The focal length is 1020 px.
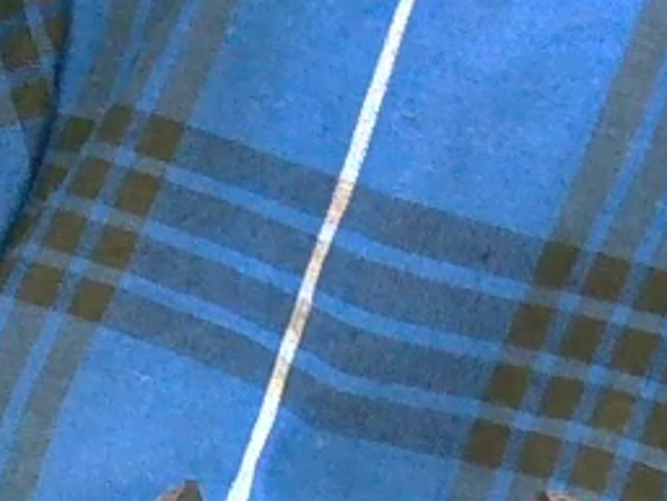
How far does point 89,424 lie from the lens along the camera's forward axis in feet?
0.614

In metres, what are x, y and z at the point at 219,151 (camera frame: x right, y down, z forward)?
(-0.019, -0.016, 0.178)

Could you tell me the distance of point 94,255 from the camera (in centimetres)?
18.5

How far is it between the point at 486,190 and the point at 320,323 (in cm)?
3.6

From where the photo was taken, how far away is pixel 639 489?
0.543 feet

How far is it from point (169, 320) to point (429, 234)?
1.92 inches

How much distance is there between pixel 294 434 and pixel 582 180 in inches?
2.58

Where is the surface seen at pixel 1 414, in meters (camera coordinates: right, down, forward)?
(-0.062, 0.031, 0.190)

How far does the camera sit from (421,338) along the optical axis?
0.169m

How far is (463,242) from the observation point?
0.166 metres

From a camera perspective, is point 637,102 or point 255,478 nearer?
point 637,102

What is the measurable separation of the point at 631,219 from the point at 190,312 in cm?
7.6

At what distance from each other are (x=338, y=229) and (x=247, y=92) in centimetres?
2.9

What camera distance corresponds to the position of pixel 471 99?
164 millimetres

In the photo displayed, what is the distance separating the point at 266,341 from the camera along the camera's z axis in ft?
0.578

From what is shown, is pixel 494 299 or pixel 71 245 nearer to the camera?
pixel 494 299

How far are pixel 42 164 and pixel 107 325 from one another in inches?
1.44

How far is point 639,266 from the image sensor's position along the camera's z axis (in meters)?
0.163

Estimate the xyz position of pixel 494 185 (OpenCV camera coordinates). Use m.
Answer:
(0.026, -0.010, 0.164)

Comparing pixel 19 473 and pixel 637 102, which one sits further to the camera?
pixel 19 473

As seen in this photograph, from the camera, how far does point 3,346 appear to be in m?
0.189
